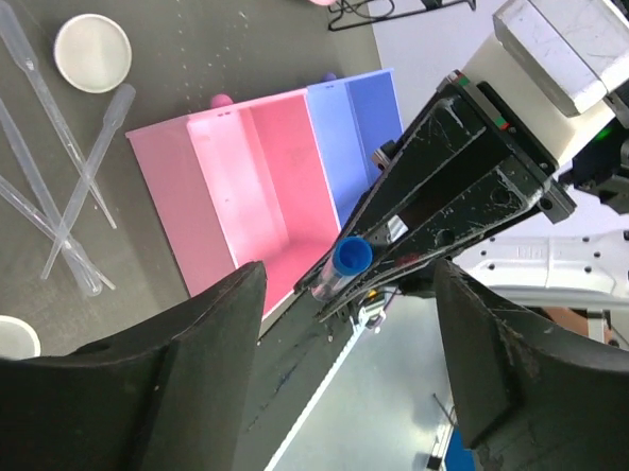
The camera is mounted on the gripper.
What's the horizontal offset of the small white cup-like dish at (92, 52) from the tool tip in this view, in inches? Best guess: 7.1 inches to the left.
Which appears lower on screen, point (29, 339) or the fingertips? Point (29, 339) is lower in the photo.
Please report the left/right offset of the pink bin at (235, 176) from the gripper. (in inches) 4.4 inches to the left, roughly.
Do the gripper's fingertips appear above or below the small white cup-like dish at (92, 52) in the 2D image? The gripper's fingertips appear below the small white cup-like dish at (92, 52) in the 2D image.
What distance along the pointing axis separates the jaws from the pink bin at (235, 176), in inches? 8.3 inches or so.
